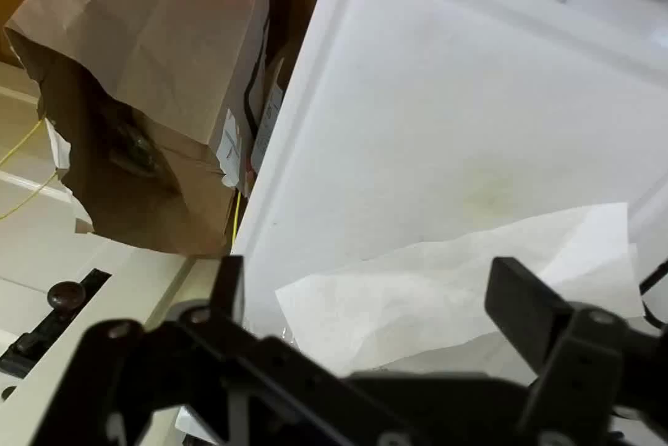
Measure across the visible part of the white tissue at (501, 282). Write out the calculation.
True span ≈ 26.7 cm
Edges: (290, 325), (630, 257)
Span in the image = √((630 - 290)² + (325 - 257)²) = 347 px
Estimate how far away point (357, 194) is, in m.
0.37
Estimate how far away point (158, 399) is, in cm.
11.4
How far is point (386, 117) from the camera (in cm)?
33.2
